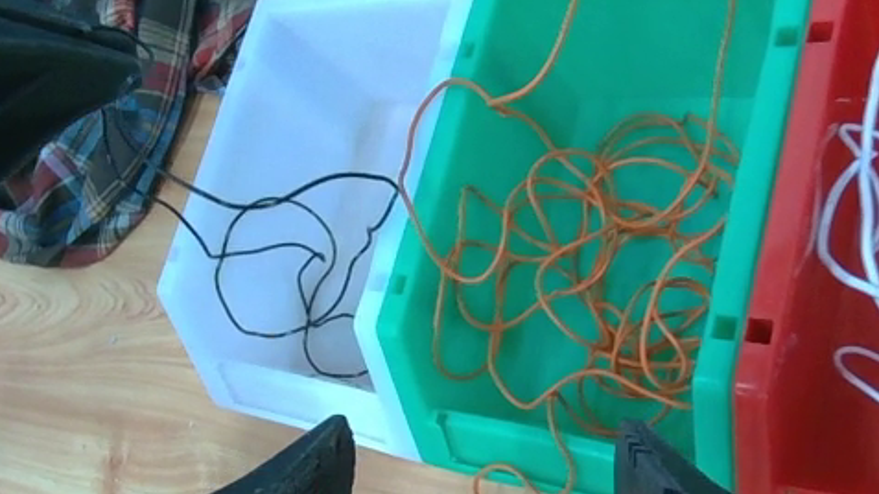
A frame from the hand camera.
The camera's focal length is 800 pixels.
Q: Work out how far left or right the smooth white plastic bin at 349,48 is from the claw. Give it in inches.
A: Approximately 2.8 inches to the left.
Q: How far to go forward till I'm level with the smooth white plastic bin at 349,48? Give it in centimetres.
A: About 25.0 centimetres along the axis.
